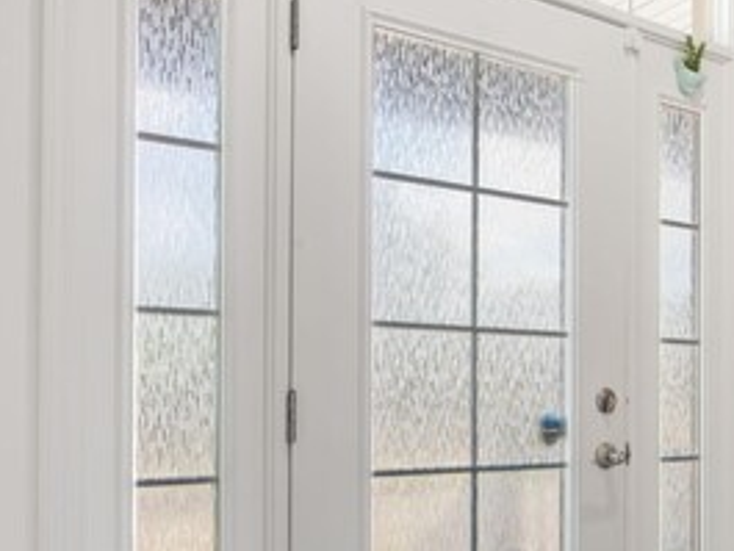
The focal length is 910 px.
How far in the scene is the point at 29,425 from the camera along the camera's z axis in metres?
1.65

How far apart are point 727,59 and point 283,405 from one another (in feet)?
5.46

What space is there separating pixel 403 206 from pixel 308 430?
1.81ft

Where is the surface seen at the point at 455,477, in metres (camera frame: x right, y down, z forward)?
(0.21, 0.47, 2.07)

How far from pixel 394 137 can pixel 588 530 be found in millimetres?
1067

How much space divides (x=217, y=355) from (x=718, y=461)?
1.49 meters

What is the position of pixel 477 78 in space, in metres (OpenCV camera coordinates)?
(0.27, -0.46, 2.21)

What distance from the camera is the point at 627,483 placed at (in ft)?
7.43

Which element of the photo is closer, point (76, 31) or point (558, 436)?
point (76, 31)

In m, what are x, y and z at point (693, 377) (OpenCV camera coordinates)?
(0.93, 0.29, 2.48)

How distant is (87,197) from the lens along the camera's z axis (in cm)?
175

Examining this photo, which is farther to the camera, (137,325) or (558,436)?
(558,436)

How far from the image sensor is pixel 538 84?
2.29 metres

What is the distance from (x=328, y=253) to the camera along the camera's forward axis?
195 cm

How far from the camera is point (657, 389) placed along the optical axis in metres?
2.35

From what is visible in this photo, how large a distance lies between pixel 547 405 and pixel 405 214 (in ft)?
1.93

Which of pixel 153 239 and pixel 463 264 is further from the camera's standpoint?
pixel 463 264

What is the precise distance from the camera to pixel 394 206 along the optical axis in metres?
2.08

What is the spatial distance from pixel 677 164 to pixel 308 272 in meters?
1.19

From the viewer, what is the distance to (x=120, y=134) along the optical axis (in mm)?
1795

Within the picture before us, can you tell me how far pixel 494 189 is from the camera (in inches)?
86.5
